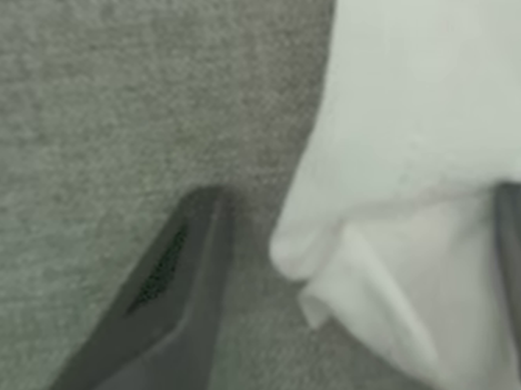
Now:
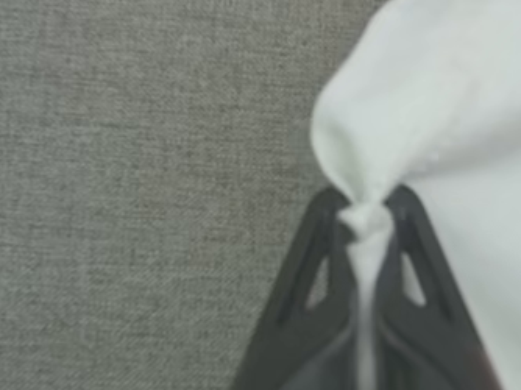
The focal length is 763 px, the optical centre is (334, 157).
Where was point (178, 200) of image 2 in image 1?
out of view
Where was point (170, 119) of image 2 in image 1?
out of view
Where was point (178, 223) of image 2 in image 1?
out of view
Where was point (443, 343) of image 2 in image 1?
on the gripper
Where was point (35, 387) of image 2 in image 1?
out of view
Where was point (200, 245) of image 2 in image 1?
out of view
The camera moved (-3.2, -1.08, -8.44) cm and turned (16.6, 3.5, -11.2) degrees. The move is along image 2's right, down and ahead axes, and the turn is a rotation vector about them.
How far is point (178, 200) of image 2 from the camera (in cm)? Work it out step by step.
Match in image 1: out of view, so can't triangulate
Depth ≈ 17.4 cm
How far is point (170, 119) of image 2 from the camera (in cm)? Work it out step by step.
Match in image 1: out of view, so can't triangulate
Depth ≈ 17.9 cm
